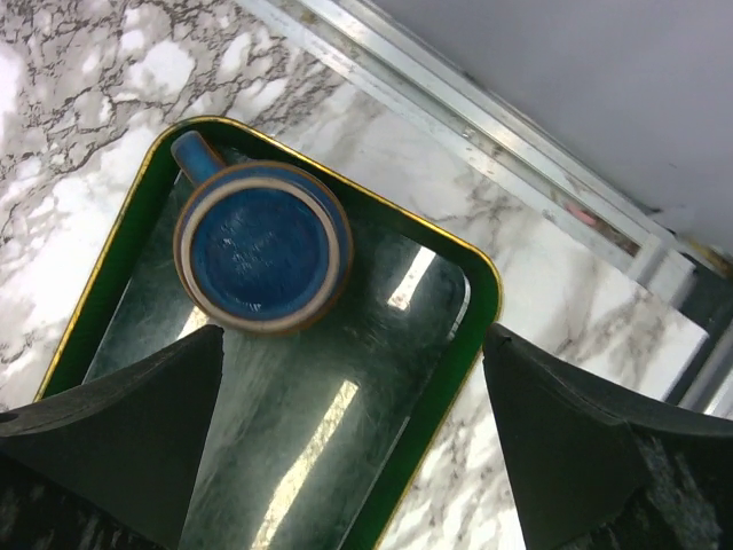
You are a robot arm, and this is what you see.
Pushing the dark blue mug to the dark green tray located at (391, 358) moves it, in depth from the camera, farther
Relative to the dark blue mug, the dark green tray located at (391, 358) is on the right in the image.
The vertical direction in the picture that takes the dark blue mug to the dark green tray located at (391, 358) is down.
